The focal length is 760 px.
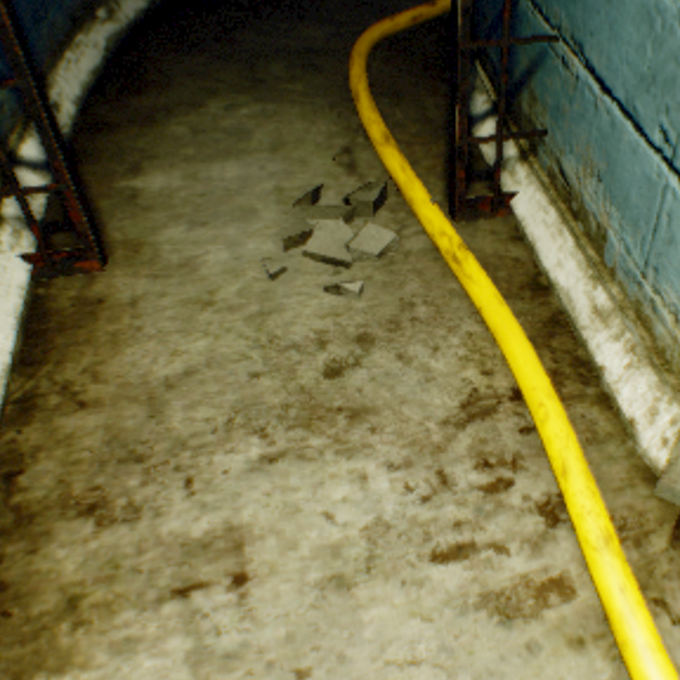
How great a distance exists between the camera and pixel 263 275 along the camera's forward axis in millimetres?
2403

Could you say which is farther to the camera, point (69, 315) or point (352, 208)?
point (352, 208)

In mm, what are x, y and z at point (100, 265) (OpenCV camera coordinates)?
(-703, -226, 2445)

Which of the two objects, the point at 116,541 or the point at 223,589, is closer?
the point at 223,589

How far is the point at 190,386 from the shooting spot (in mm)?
2090

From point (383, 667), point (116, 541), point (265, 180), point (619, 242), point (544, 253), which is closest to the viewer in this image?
point (383, 667)

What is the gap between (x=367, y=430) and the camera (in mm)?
1918

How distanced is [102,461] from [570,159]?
4.94 feet

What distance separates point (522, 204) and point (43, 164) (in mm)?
1673

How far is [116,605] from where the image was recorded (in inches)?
65.2

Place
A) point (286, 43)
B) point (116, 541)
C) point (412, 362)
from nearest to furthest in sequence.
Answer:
point (116, 541)
point (412, 362)
point (286, 43)

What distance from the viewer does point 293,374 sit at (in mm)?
2085

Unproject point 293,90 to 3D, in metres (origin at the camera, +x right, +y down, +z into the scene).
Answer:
(-0.17, -1.06, 3.29)

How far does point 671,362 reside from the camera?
5.63 ft

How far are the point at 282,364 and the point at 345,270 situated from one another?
0.43 meters

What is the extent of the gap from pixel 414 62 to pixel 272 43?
697 mm

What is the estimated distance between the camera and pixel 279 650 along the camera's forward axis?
1.54 metres

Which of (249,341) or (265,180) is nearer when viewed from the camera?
(249,341)

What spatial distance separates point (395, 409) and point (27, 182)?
5.06ft

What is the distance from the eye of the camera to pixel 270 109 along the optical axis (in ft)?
10.4

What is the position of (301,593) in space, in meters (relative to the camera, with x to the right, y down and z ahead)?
(-0.07, 0.53, 1.62)

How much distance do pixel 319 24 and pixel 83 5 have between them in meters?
1.05

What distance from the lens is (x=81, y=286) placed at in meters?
2.43
